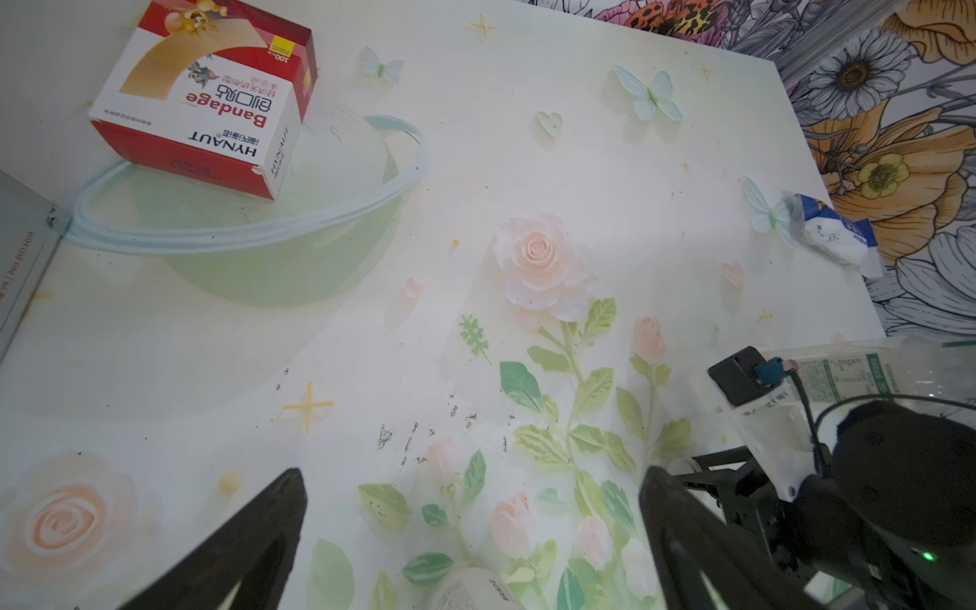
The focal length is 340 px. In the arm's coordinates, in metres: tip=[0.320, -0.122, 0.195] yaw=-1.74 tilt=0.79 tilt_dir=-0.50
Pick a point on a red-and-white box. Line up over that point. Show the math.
Red-and-white box: at (201, 102)
Where the gripper would land: (404, 428)
Gap right in the image ≈ -0.157 m
Gap up in the image ≈ 0.214 m
Image right, in the arm's axes = (cos(yaw), sin(yaw)) = (cos(-1.74), sin(-1.74)) = (-0.168, -0.986)
Image up, in the arm's axes = (-sin(yaw), cos(yaw)) = (0.986, -0.168)
Move = gap right * image right + gap up * image up = -0.157 * (-0.168, -0.986) + 0.214 * (0.986, -0.168) = (0.237, 0.119) m
Goal = tip + move = (0.320, -0.122) + (0.237, 0.119) = (0.557, -0.003) m
Length of the move = sqrt(0.237^2 + 0.119^2) = 0.265 m
Lined up before the move (within 0.02 m)? 0.265 >= 0.02, so no
